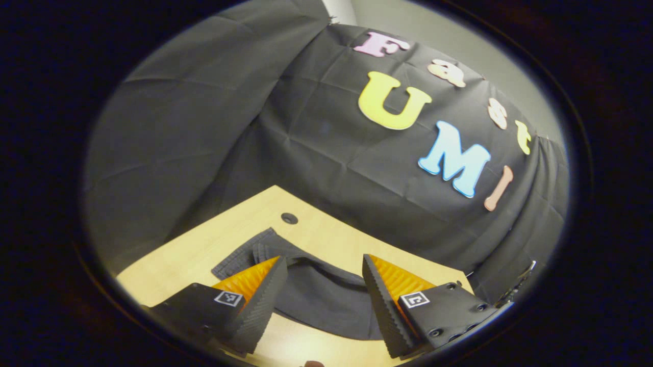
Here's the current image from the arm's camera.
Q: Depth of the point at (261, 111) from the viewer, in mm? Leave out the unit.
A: 972
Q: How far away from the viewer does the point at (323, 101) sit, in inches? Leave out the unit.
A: 33.1
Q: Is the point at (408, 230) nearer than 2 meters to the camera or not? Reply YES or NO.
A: YES
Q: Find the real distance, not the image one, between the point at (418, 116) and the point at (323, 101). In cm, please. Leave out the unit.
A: 54.9
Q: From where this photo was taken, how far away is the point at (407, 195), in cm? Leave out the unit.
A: 81.1
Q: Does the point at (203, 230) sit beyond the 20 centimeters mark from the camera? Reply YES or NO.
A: YES
